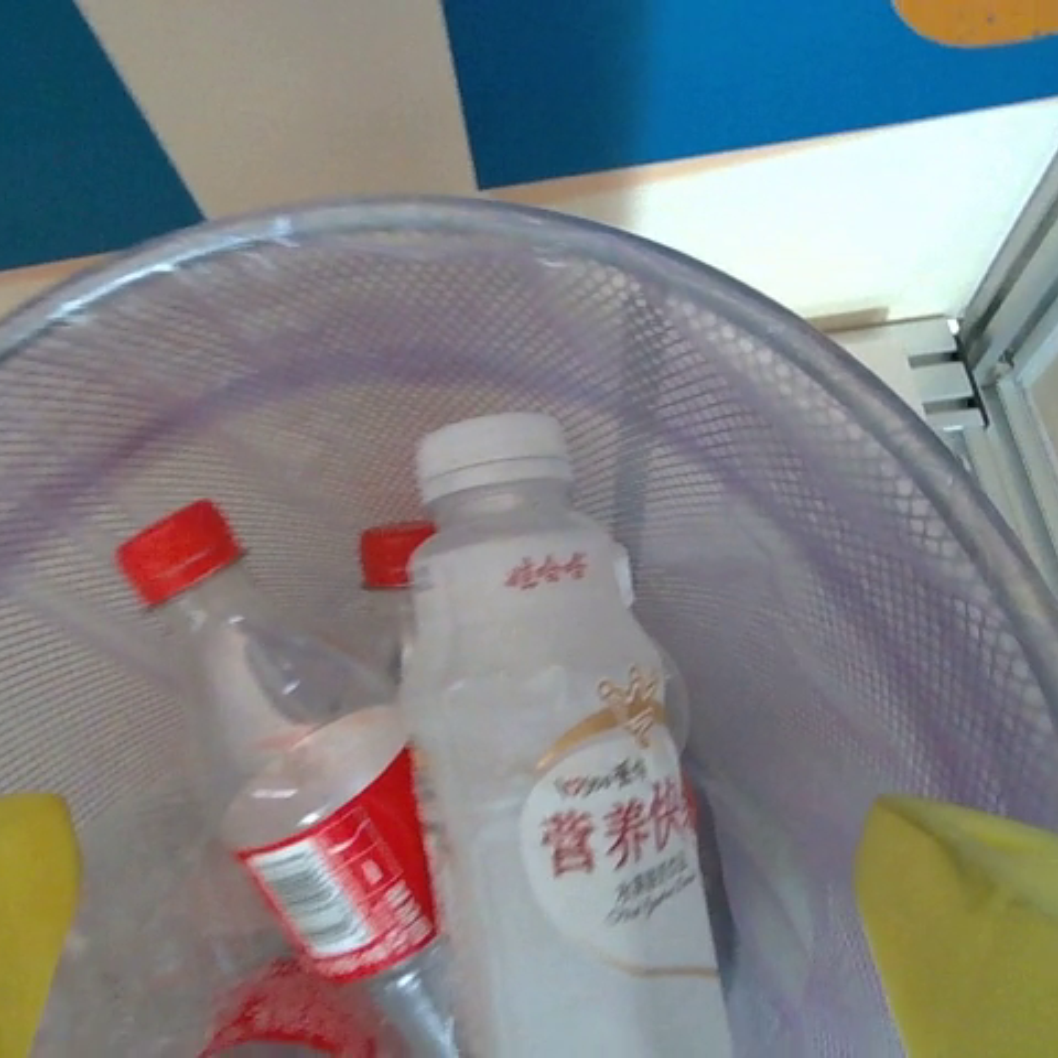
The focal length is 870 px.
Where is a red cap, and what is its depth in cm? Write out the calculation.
Pixel: (186, 545)
Endpoints: (128, 581), (229, 522)
Span in the image = √((229 - 128)² + (581 - 522)²) = 117 px
Actual span ≈ 2.9 cm
Depth = focal length · actual span / span in the image = 870 · 2.9 / 117 = 21.6 cm
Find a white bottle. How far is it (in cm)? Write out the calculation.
Pixel: (574, 913)
Endpoints: (427, 768), (664, 726)
Span in the image = √((664 - 427)² + (768 - 726)²) = 241 px
Actual span ≈ 5.6 cm
Depth = focal length · actual span / span in the image = 870 · 5.6 / 241 = 20.2 cm
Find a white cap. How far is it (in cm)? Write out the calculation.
Pixel: (519, 446)
Endpoints: (418, 466), (564, 441)
Span in the image = √((564 - 418)² + (466 - 441)²) = 148 px
Actual span ≈ 3.8 cm
Depth = focal length · actual span / span in the image = 870 · 3.8 / 148 = 22.3 cm
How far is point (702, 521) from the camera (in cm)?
22.1
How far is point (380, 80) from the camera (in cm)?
33.1
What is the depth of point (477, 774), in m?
0.19
